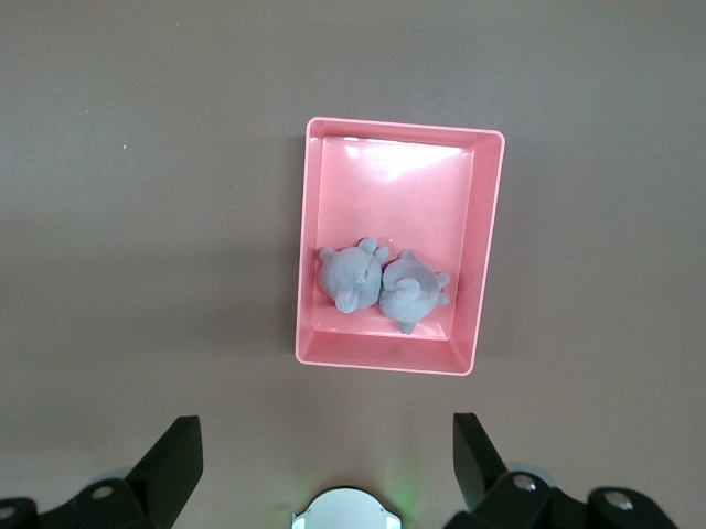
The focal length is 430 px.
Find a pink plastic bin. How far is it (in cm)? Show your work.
Position in the image: (410, 186)
Opposite edges: (387, 370), (406, 125)
Apparent size = sqrt((406 - 387)^2 + (370 - 125)^2) = 246 px
True size: about 32.9 cm
Depth = focal length * true size / apparent size = 430 * 32.9 / 246 = 57.5 cm
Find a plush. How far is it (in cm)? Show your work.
Position in the image: (351, 270)
Opposite edges: (319, 284), (381, 270)
Apparent size = sqrt((381 - 319)^2 + (284 - 270)^2) = 64 px
True size: about 9.1 cm
Depth = focal length * true size / apparent size = 430 * 9.1 / 64 = 61.1 cm
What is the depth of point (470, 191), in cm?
62.0
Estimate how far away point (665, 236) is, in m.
0.626
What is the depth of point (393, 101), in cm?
59.5
